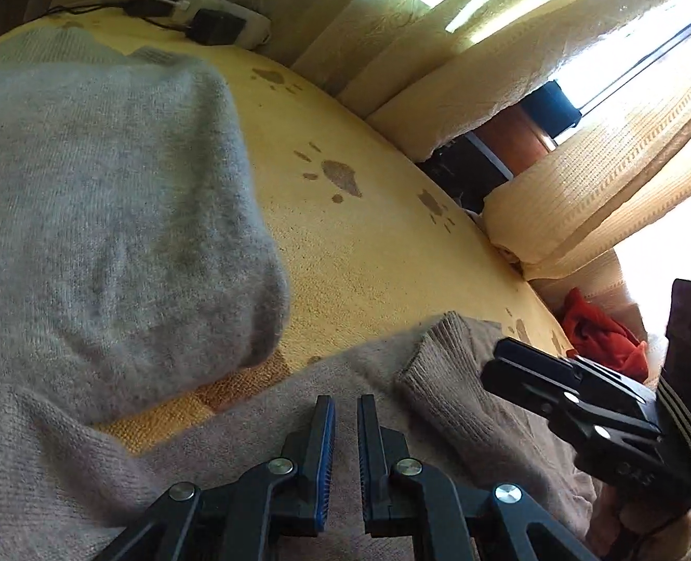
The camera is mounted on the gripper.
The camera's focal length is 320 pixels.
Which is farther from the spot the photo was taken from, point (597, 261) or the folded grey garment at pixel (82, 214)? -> Point (597, 261), it's more distant.
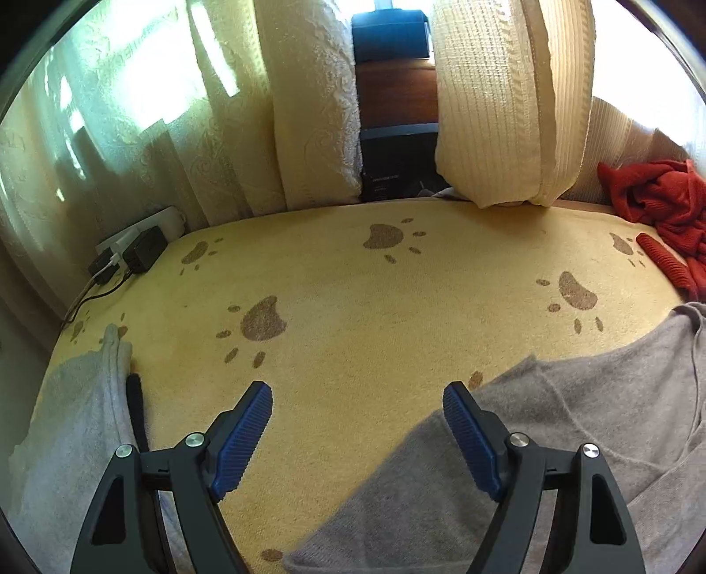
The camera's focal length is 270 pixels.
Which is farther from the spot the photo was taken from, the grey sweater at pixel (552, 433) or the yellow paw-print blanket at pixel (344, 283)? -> The yellow paw-print blanket, it's more distant.
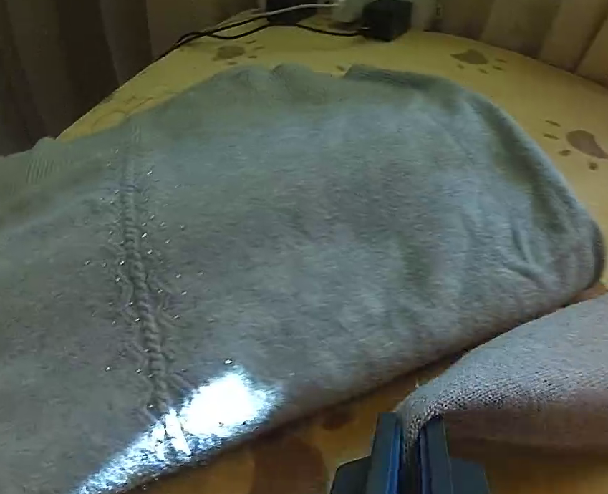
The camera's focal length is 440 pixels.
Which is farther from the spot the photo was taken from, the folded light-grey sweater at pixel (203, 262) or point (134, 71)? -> Point (134, 71), it's more distant.
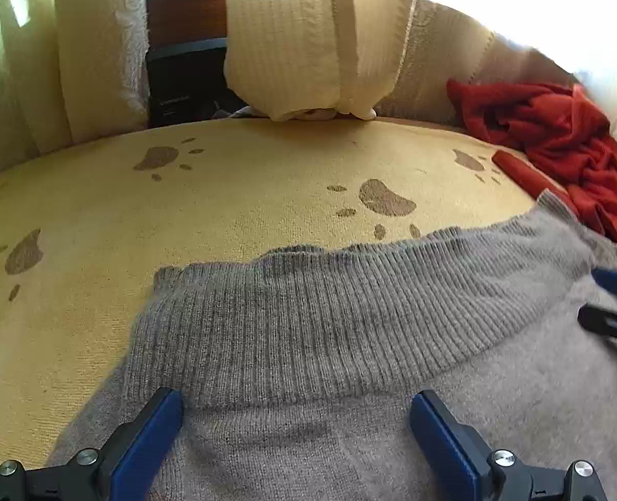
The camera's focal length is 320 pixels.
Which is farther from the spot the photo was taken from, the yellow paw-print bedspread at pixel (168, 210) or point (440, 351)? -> The yellow paw-print bedspread at pixel (168, 210), it's more distant.
